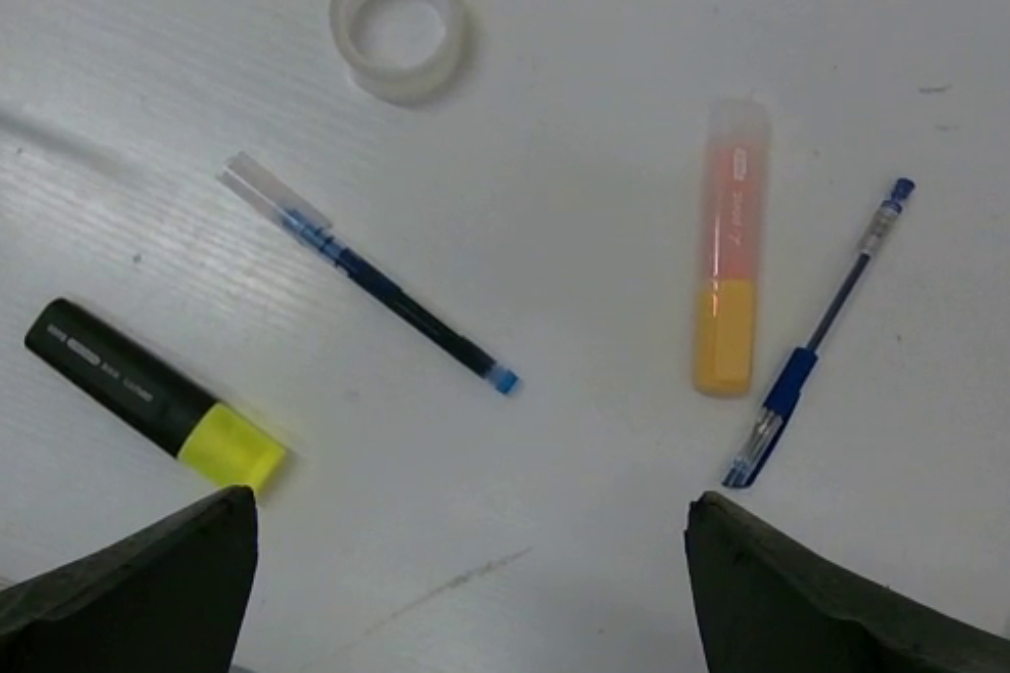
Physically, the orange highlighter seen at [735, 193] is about 12.4 cm in length.
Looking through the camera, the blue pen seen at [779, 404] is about 32.9 cm away.
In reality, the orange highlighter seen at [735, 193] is 2.4 cm wide.
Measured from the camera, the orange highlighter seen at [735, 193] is 33.0 cm away.
